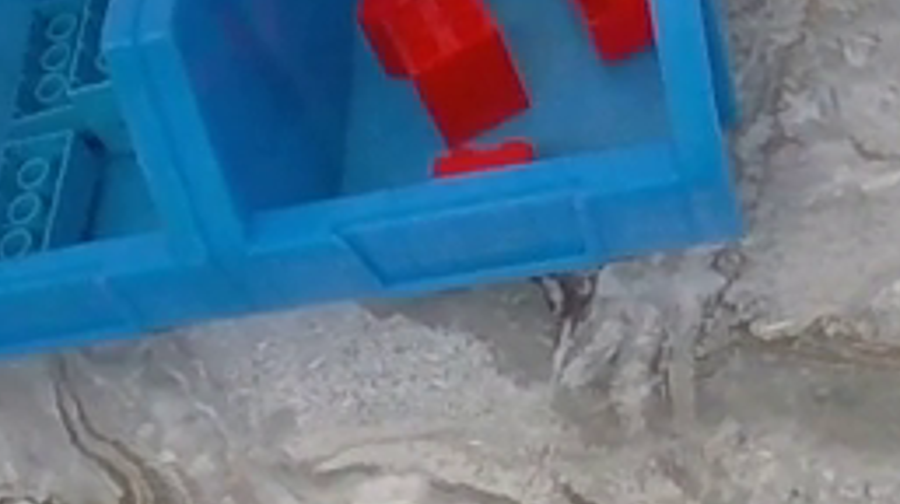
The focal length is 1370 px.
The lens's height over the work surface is 0.345 m.
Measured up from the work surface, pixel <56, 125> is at 0.021 m.
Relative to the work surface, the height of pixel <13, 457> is 0.000 m.
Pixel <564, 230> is 0.039 m above the work surface.
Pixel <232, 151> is 0.073 m above the work surface.
